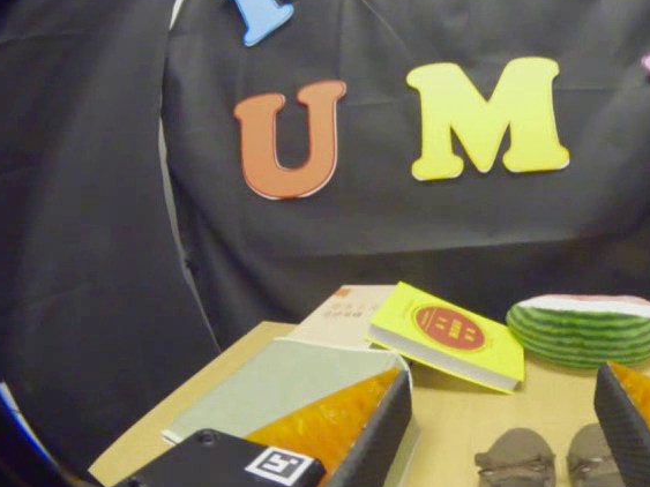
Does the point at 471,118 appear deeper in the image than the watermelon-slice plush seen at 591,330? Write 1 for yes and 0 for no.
1
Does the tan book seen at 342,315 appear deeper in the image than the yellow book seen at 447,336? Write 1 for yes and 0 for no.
1
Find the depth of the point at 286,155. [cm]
Depth: 96.4 cm.
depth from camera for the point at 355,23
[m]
Its depth is about 0.815 m.
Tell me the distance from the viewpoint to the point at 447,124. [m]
It's roughly 0.766 m from the lens.
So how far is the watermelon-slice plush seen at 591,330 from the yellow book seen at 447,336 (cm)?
It's about 23.3 cm.
